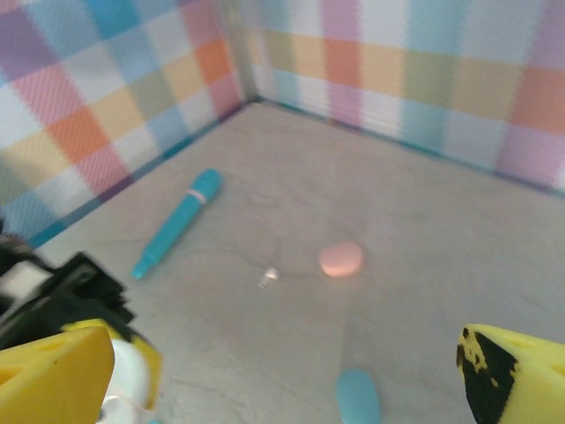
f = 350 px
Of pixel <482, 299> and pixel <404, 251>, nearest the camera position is pixel <482, 299>.
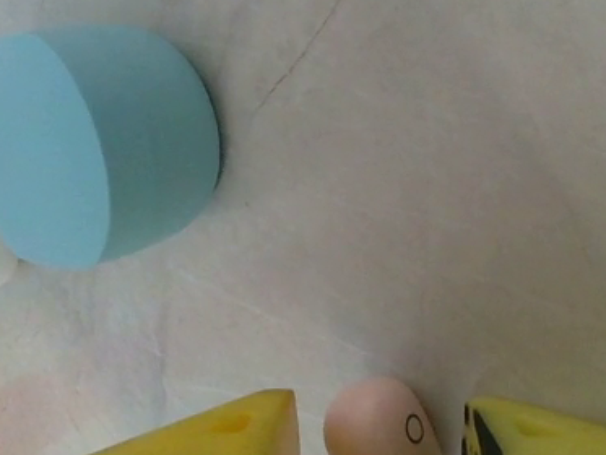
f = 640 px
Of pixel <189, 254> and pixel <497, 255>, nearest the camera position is pixel <497, 255>.
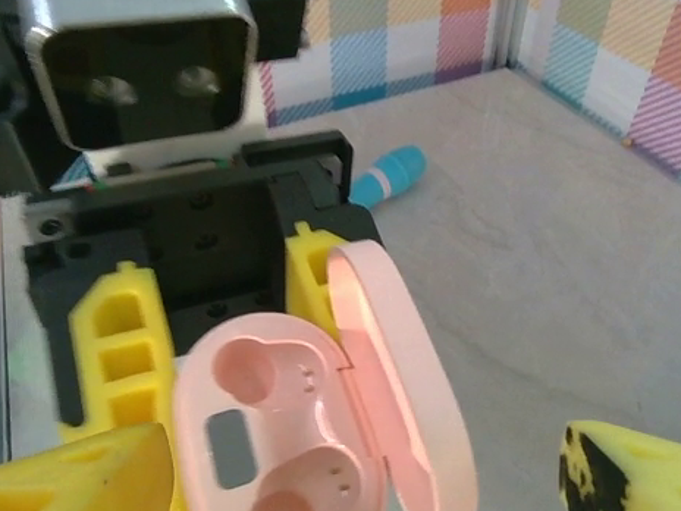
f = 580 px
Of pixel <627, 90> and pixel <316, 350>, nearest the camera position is pixel <316, 350>.
